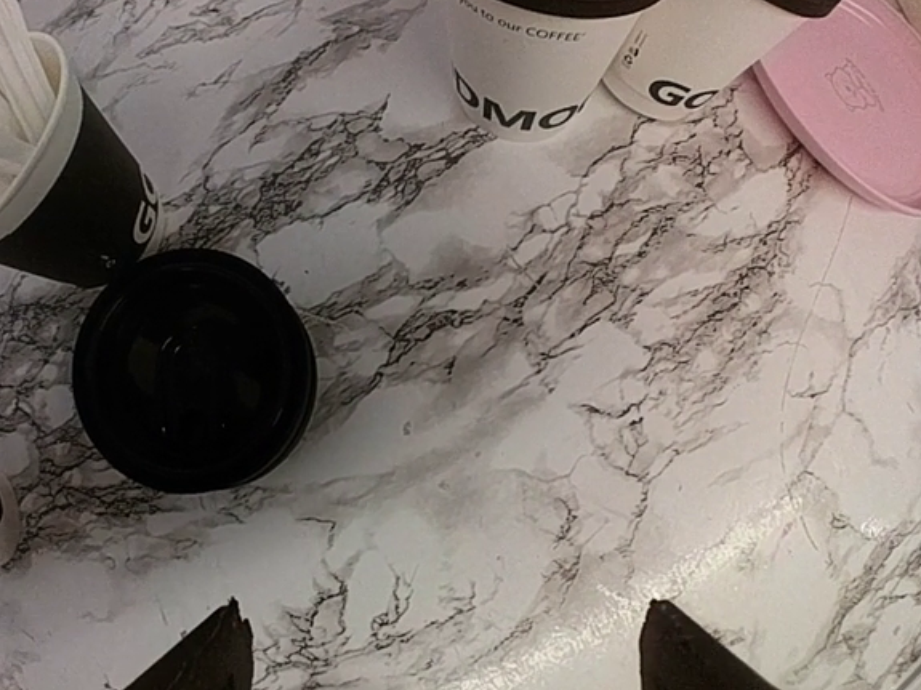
- remaining stroke from the jaw tips to the black round lid at x=193, y=356: 4.4 inches
- sideways offset of the black round lid at x=193, y=356 from fingertips: 3.7 inches to the left
- fingers-to-black round lid at x=193, y=356 vertical offset, gripper frame: 0.3 inches up
